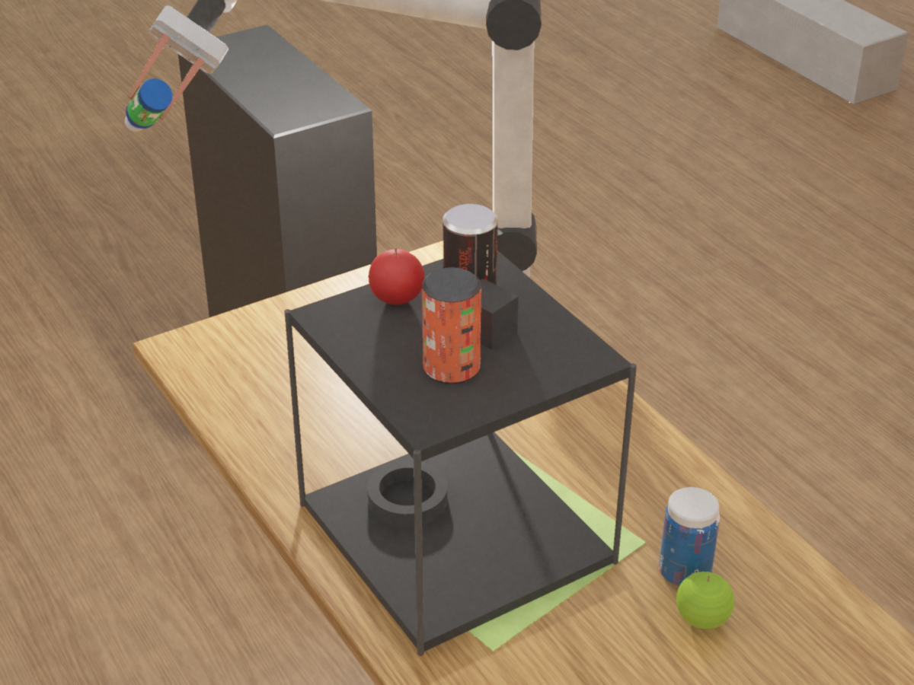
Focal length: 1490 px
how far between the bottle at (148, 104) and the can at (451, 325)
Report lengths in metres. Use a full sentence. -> A straight line from the bottle at (148, 104) to the can at (451, 325) would be 0.70 m long.
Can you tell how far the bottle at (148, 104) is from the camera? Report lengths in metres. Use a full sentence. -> The z-distance from the camera to the bottle at (148, 104) is 2.11 m.
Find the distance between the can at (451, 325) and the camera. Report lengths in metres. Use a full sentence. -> In camera coordinates, the can at (451, 325) has a depth of 1.66 m.
